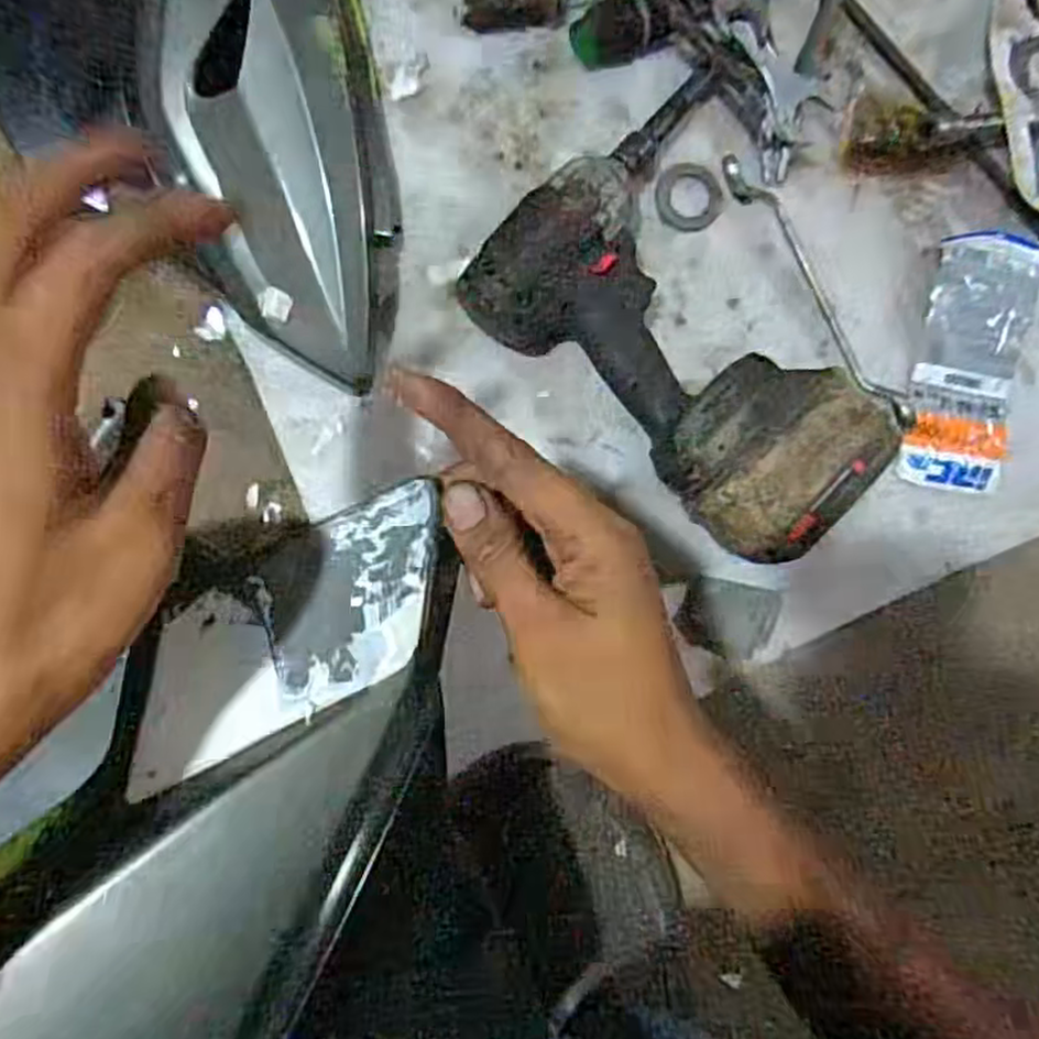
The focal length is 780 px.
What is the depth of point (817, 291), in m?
0.51
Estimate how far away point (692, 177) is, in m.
0.52
